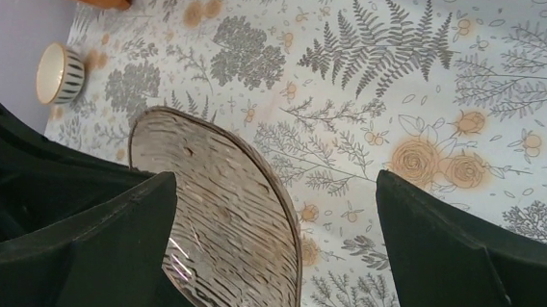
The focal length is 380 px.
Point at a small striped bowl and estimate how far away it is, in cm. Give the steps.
Pixel: (61, 74)
Edges: (61, 43), (61, 103)
Span in pixels = 103 - 43 = 60 px
Actual span ≈ 10.4 cm
Distance from the camera = focal length * actual span / span in pixels = 380 * 10.4 / 60 = 65.9 cm
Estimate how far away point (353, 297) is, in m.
0.345
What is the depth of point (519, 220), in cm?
27.6
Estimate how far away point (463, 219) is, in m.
0.094
